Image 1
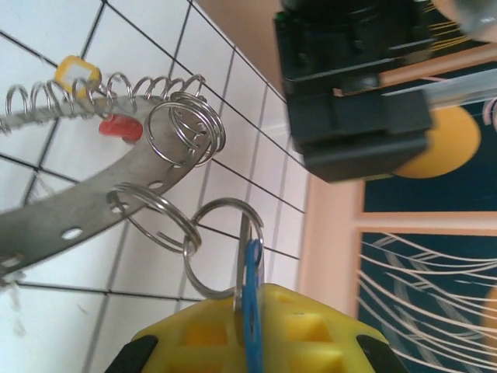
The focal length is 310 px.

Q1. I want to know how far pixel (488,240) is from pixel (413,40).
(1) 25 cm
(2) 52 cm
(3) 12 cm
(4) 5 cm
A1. (2) 52 cm

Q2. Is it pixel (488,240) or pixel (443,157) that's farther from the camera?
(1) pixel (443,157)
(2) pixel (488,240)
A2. (1) pixel (443,157)

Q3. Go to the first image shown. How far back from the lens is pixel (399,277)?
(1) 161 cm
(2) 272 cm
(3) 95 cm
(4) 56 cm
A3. (4) 56 cm

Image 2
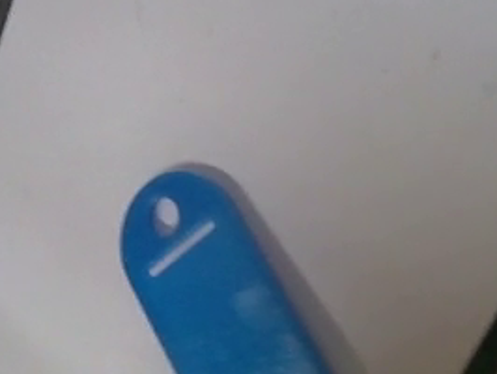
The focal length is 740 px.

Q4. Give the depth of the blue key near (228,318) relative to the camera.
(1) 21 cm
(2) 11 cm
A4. (2) 11 cm

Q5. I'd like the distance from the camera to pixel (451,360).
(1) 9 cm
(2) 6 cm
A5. (1) 9 cm

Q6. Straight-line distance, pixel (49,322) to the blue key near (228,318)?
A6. 4 cm

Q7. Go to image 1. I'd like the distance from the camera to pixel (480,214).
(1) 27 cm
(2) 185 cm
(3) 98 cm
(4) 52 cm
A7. (4) 52 cm

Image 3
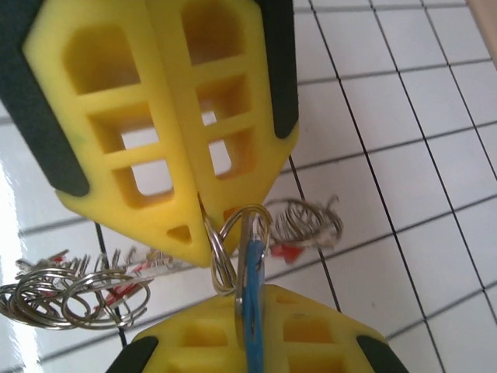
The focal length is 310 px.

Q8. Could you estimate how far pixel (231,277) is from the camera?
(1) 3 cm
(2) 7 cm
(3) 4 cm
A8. (2) 7 cm

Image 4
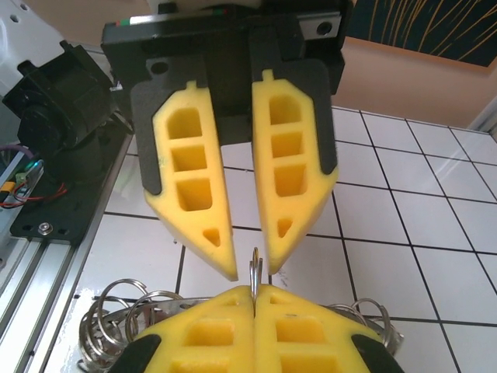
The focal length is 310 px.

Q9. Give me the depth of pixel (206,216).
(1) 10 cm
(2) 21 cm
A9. (1) 10 cm

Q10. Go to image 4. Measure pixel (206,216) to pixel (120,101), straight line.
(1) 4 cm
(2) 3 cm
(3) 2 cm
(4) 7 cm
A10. (4) 7 cm

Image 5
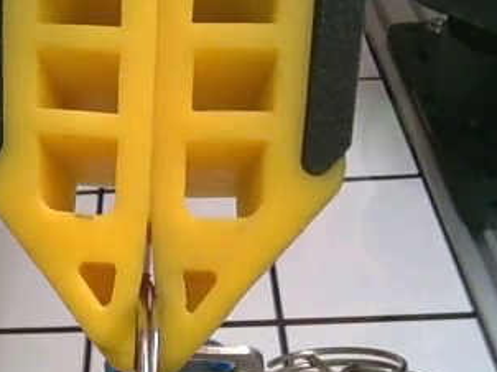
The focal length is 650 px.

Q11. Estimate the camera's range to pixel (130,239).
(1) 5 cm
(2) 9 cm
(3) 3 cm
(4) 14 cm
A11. (2) 9 cm

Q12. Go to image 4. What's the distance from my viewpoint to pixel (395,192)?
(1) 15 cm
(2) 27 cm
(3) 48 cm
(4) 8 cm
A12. (3) 48 cm

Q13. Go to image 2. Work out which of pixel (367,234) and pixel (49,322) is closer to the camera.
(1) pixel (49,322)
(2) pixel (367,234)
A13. (2) pixel (367,234)

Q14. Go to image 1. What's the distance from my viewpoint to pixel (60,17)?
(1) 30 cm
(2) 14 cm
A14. (1) 30 cm

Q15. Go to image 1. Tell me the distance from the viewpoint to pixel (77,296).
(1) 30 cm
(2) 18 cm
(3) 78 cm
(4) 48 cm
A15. (1) 30 cm

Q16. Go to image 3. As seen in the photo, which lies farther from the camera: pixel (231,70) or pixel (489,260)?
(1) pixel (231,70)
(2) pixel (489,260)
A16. (2) pixel (489,260)

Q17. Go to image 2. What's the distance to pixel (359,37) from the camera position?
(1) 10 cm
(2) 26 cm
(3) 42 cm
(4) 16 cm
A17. (1) 10 cm

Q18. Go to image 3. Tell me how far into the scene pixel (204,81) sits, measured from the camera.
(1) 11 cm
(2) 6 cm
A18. (2) 6 cm

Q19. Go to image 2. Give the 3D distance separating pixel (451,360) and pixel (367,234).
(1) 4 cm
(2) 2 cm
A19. (2) 2 cm

